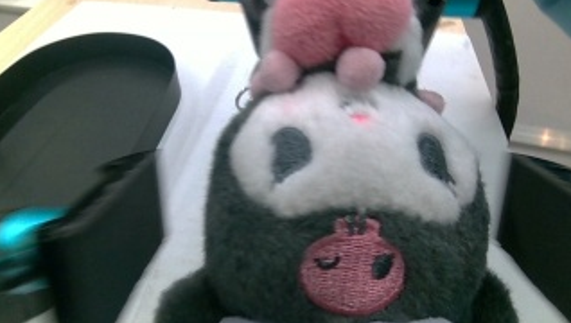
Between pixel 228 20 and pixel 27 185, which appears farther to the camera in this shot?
pixel 228 20

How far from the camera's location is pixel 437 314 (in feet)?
0.224

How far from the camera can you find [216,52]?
43.2 cm

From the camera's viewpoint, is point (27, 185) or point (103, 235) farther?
point (27, 185)

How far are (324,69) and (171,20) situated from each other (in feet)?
1.437

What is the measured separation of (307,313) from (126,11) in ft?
1.720

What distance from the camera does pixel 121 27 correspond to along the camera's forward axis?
18.32 inches

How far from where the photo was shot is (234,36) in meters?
0.456

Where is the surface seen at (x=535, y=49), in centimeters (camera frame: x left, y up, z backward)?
(-88.2, 39.5, -133.6)

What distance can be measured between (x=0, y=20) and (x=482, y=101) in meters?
1.975

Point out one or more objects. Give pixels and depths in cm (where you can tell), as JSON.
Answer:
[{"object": "embroidered pink skull badge", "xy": [351, 262], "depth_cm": 6.6}, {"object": "small pink feet", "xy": [275, 72]}]

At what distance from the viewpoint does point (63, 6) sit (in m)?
0.517

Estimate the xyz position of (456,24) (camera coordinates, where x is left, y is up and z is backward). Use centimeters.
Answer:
(-21.4, 17.1, -47.5)

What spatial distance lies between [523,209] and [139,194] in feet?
0.267

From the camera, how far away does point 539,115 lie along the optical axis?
3.586 ft

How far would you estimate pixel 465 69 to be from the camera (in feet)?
1.325

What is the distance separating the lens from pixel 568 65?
4.161 feet

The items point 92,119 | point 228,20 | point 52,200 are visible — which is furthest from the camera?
point 228,20
